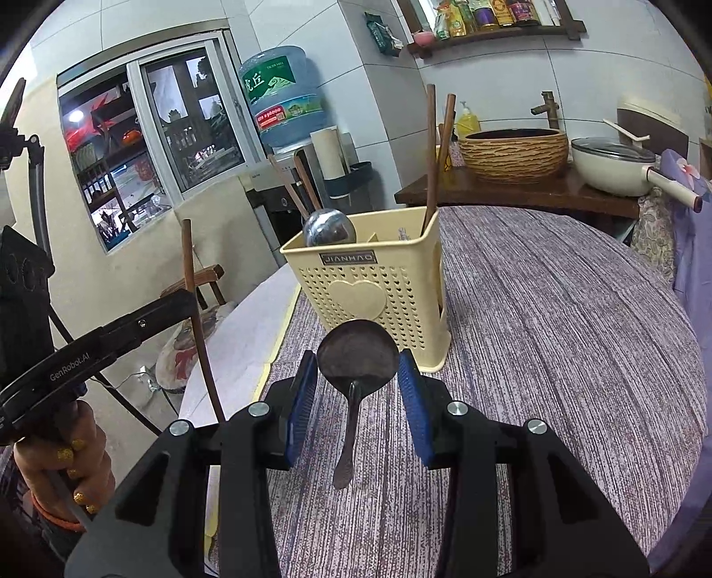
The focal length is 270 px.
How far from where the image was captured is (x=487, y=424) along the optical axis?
68 millimetres

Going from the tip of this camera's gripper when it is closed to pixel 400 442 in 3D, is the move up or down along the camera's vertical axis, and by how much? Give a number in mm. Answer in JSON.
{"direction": "down", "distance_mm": 102}

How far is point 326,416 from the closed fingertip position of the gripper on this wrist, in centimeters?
16.8

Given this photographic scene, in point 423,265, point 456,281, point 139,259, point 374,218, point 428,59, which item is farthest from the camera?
point 428,59

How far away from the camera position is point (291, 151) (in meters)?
0.783

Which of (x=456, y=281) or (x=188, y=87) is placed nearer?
(x=456, y=281)

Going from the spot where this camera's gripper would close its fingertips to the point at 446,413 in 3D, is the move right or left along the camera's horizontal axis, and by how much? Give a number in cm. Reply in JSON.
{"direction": "right", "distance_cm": 2.7}

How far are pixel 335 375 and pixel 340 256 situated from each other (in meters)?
0.124

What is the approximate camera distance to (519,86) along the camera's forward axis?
0.701m

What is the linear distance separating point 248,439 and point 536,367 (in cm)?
26.8

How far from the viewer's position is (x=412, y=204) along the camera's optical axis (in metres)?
0.879

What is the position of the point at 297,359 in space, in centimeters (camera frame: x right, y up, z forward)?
(-7.8, -9.6, 34.8)

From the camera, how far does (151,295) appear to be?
77.3 centimetres

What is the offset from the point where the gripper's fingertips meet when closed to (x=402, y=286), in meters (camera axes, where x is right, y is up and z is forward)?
(0.035, 0.037, 0.086)

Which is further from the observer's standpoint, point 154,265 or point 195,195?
point 195,195

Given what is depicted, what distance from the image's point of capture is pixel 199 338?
0.152 m

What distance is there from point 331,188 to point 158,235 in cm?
64.0

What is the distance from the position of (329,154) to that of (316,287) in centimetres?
65.3

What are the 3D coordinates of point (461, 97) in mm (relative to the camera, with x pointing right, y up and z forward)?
(442, 802, 890)

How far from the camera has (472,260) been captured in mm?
410

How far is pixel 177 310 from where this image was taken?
0.137 m

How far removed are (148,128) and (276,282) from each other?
0.831m

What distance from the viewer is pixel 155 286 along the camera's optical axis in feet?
2.568

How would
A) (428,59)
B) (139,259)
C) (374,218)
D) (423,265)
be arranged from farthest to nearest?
(428,59) > (139,259) > (374,218) > (423,265)

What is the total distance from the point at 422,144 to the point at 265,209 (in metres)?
0.693

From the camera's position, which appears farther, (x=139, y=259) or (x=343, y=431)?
(x=139, y=259)

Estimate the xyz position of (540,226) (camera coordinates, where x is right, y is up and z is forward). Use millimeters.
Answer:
(359, 120, 439)
